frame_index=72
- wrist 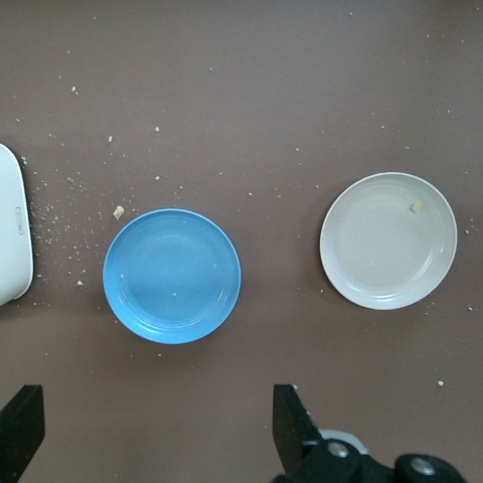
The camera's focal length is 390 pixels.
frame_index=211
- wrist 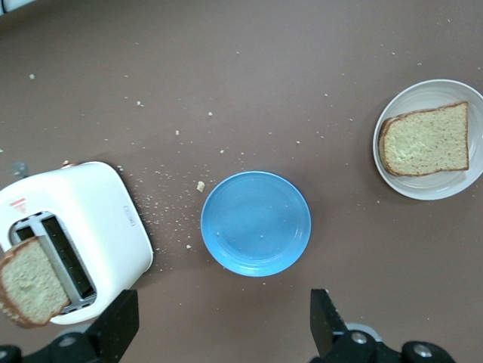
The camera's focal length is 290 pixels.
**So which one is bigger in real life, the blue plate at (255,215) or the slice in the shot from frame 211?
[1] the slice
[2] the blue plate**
2

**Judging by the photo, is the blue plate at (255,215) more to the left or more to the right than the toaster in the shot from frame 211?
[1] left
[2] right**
2

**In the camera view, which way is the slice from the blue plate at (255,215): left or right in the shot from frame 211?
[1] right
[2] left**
1

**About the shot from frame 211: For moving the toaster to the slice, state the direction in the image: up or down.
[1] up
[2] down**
1

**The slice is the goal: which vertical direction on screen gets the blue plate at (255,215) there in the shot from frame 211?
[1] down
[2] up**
2

